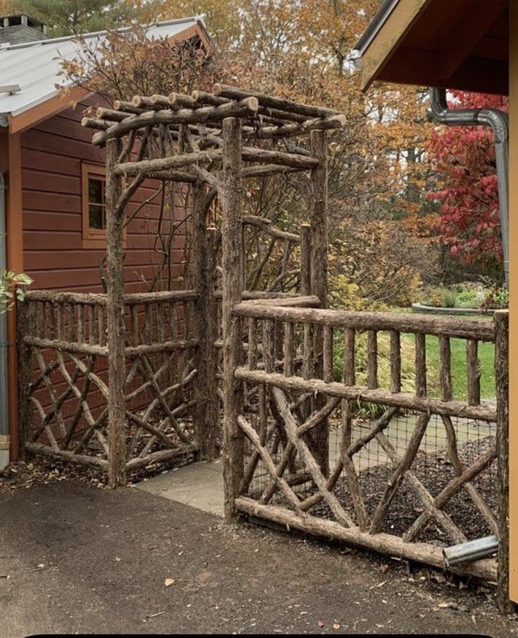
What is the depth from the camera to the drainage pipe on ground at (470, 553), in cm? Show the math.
Opposite edges: (443, 558), (498, 544)
True size across the view ≈ 29.3 cm
Size in the image = √((498 - 443)² + (558 - 544)²) = 57 px
Focal length ≈ 690 px
Distance = focal length · true size / size in the image = 690 · 29.3 / 57 = 354.7 cm
